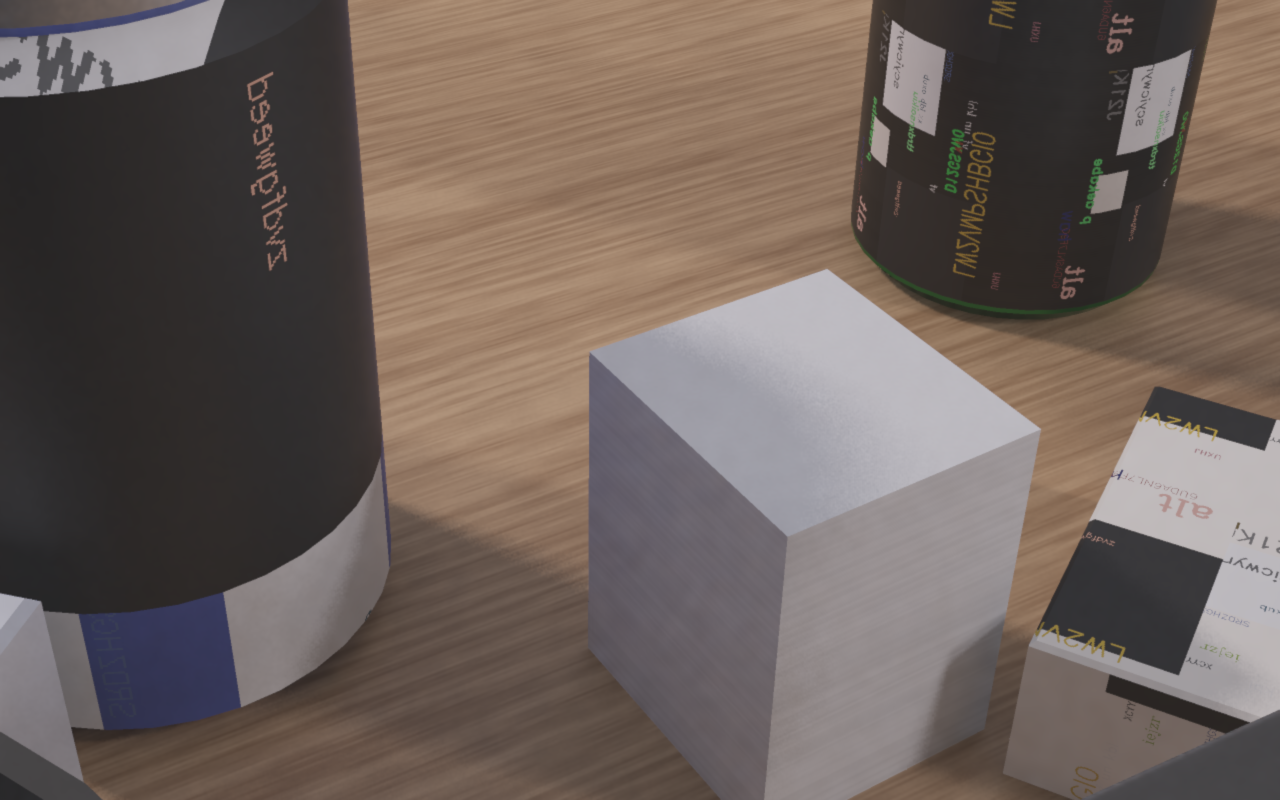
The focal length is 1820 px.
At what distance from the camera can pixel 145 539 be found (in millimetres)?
247

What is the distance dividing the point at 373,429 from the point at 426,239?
12.1 cm

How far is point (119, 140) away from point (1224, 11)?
0.366 meters

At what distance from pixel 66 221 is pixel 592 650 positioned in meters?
0.113

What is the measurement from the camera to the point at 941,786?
270mm

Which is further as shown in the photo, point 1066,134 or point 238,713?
point 1066,134

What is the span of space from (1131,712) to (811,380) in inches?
2.53

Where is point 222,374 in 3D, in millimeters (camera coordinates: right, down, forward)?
(-55, -3, 238)

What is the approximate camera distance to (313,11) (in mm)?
227

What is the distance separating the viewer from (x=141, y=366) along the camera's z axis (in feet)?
0.760

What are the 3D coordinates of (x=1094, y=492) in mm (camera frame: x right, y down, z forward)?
(82, 17, 326)

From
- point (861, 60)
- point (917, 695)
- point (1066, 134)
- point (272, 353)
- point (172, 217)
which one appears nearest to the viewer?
point (172, 217)

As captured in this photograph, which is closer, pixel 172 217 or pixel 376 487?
pixel 172 217

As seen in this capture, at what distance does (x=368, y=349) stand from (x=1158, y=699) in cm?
12.3

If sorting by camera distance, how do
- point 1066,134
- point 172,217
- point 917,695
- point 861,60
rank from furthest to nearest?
point 861,60
point 1066,134
point 917,695
point 172,217

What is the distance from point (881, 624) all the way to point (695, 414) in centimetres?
3.8

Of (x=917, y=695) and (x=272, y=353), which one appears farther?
(x=917, y=695)

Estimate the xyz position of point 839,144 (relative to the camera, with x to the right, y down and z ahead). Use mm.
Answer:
(47, -60, 430)

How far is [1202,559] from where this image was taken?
270mm

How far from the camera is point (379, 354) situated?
0.357 meters

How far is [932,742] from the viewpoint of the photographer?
10.72 inches

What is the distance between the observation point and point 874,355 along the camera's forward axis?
0.258 meters

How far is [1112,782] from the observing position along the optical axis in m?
0.262
